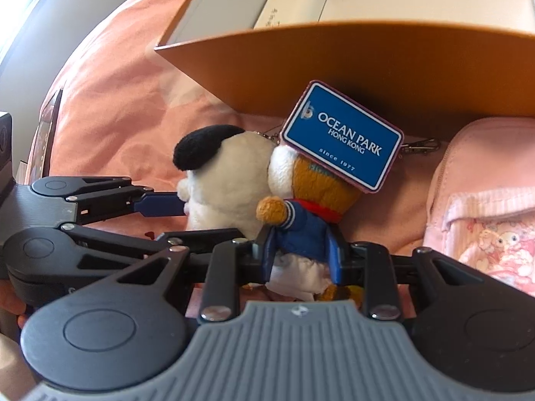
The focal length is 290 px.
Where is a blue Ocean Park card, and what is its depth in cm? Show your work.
Position in the image: (329, 127)
Opposite edges: (295, 107), (391, 165)
Apparent size = sqrt((391 - 295)**2 + (165 - 107)**2) = 112 px
Actual size ~ 5.9 cm
Distance = focal length * actual size / apparent size = 290 * 5.9 / 112 = 15.3 cm
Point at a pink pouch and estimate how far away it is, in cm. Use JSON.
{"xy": [505, 212], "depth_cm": 10.2}
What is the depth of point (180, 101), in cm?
28.2
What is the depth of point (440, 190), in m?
0.136
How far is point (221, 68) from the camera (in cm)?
20.0
